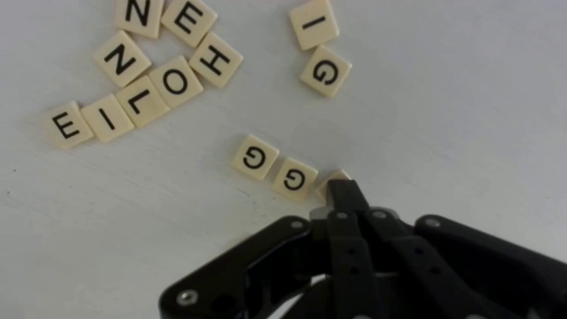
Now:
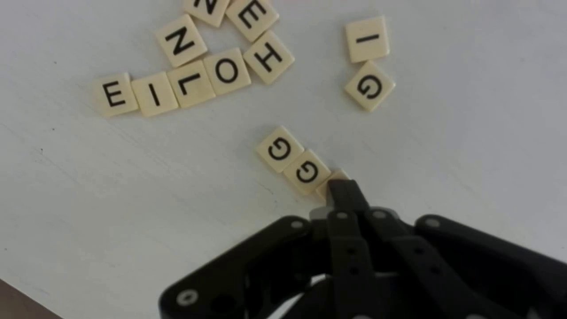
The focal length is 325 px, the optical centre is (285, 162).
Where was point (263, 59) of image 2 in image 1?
[210, 63]
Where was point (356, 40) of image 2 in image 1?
[302, 27]
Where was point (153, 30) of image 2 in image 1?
[91, 53]
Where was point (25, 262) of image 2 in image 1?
[21, 303]
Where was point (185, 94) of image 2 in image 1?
[138, 112]
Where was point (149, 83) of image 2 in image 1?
[99, 108]
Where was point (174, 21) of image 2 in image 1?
[110, 40]
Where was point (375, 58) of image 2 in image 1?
[326, 41]
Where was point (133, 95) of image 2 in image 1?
[86, 123]
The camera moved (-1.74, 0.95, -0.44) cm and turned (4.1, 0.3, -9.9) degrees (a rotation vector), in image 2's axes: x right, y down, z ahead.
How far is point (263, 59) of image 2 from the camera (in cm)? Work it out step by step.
Same point in image 1: (210, 63)
Lens distortion: small
Without the rotation = (210, 63) rotated by (-4.1, -0.3, 9.9) degrees = (226, 76)
Disparity in x = 226 - 263 = -37 px
Pixels from centre = 226 - 285 = -59 px
Depth = (focal length * move right - pixels from centre * move ahead) / disparity = (325 * (-1.74) - (-59) * (-0.44)) / (-37) = (-565.5 - 25.96) / (-37) = -591.46 / (-37) = 16.0 cm
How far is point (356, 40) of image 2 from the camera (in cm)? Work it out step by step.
Same point in image 1: (302, 27)
Lens distortion: small
Without the rotation = (302, 27) rotated by (-4.1, -0.3, 9.9) degrees = (320, 58)
Disparity in x = 320 - 356 = -36 px
Pixels from centre = 320 - 285 = 35 px
Depth = (focal length * move right - pixels from centre * move ahead) / disparity = (325 * (-1.74) - 35 * (-0.44)) / (-36) = (-565.5 - (-15.4)) / (-36) = -550.1 / (-36) = 15.3 cm
